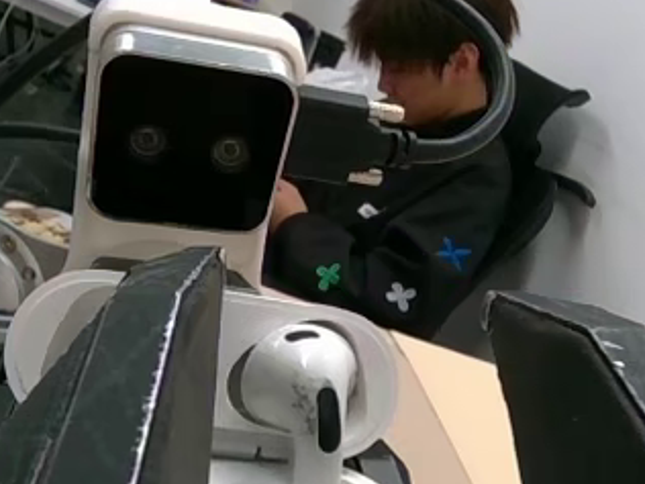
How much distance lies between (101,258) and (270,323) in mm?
80

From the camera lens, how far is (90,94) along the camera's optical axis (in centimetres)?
16.6

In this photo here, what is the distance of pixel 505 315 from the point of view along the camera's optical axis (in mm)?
112

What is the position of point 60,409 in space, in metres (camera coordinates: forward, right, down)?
(0.064, -0.021, 0.013)

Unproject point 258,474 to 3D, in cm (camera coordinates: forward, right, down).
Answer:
(11.3, -0.9, 3.3)

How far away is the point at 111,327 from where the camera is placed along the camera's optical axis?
0.246 ft

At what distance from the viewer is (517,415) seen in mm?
109

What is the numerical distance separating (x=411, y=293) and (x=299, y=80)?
0.931m

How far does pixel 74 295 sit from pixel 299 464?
0.179 ft

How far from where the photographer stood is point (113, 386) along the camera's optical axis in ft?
0.216

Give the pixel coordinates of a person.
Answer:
(413,197)

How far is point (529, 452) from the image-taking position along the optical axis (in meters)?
0.101

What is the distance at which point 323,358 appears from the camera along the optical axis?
4.30 inches

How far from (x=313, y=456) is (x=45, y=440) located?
51mm

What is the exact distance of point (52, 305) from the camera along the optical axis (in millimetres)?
138
